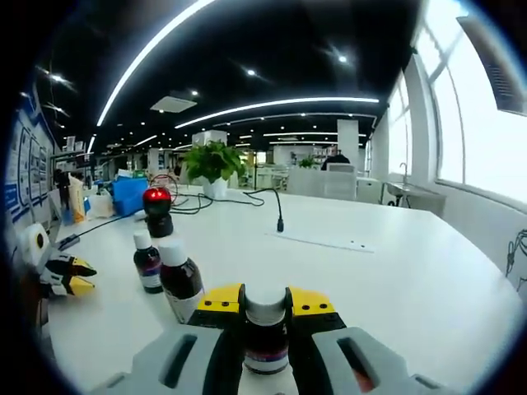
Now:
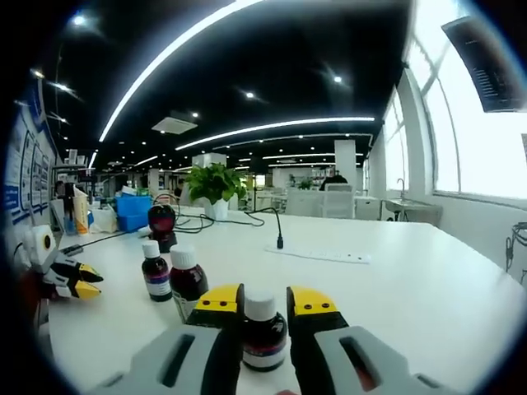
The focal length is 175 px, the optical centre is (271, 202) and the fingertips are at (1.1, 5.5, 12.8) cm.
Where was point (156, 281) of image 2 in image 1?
[148, 274]
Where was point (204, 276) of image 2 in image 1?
[197, 271]
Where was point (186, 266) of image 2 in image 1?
[176, 262]
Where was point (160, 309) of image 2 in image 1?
[154, 301]
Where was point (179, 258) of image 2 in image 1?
[169, 254]
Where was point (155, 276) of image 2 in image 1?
[147, 269]
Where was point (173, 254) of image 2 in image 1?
[162, 250]
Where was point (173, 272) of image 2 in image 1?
[163, 269]
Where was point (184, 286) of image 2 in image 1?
[175, 284]
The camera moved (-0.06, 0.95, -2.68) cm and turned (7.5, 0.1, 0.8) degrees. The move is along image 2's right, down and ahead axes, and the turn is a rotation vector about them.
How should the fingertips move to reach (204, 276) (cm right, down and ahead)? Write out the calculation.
In image 1: (197, 271)
Lens distortion: large, but it mostly cancels out here
With the camera's turn undone = (197, 271) rotated by (-7.5, -0.1, -0.8) degrees = (193, 300)
Disparity in y = 300 - 276 = 24 px
Pixels from centre = 300 - 202 = 98 px
Depth = (focal length * move down - pixels from centre * move ahead) / disparity = (175 * 0.95 - 98 * (-2.68)) / 24 = (166.25 - (-262.64)) / 24 = 428.89 / 24 = 17.9 cm
Right of the camera ≈ -7.8 cm
Down from the camera ≈ 8.6 cm
From the fingertips = (right, down, depth) - fingertips = (-7.8, 8.6, 17.9) - (1.1, 5.5, 12.8) = (-8.9, 3.1, 5.1) cm
Between the fingers? no
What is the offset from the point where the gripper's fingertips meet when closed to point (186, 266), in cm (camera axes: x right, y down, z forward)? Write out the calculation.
In image 1: (176, 262)
Lens distortion: large, but it mostly cancels out here
With the camera's turn undone = (176, 262) rotated by (-7.5, -0.1, -0.8) degrees = (171, 290)
Disparity in y = 290 - 266 = 24 px
Pixels from centre = 290 - 202 = 88 px
Depth = (focal length * move down - pixels from centre * move ahead) / disparity = (175 * 0.95 - 88 * (-2.68)) / 24 = (166.25 - (-235.84)) / 24 = 402.09 / 24 = 16.8 cm
Right of the camera ≈ -9.4 cm
Down from the camera ≈ 7.1 cm
From the fingertips = (right, down, depth) - fingertips = (-9.4, 7.1, 16.8) - (1.1, 5.5, 12.8) = (-10.5, 1.6, 4.0) cm
Between the fingers? no
